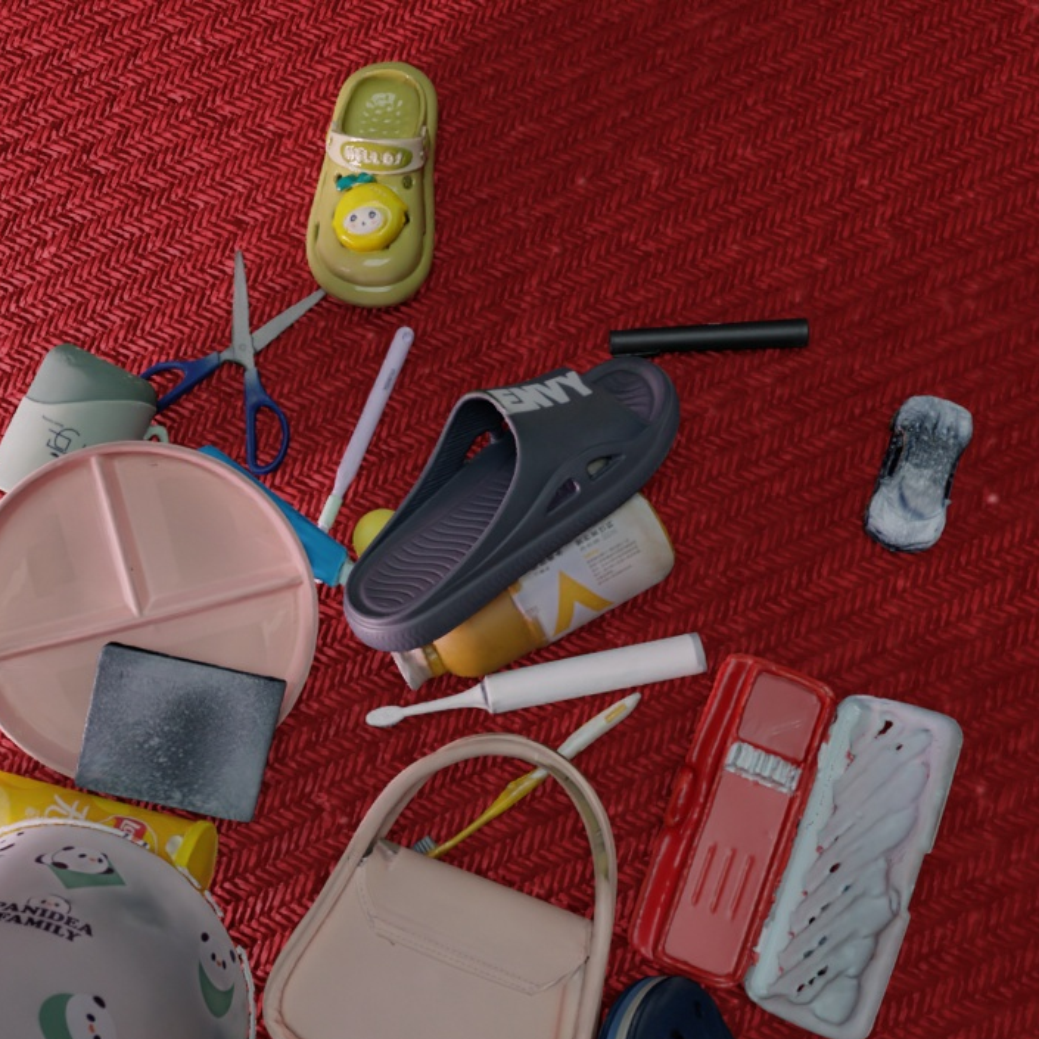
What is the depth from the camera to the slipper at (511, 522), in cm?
84.2
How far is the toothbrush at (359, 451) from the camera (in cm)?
92.7
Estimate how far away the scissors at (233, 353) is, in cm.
95.7
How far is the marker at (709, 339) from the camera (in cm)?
91.3
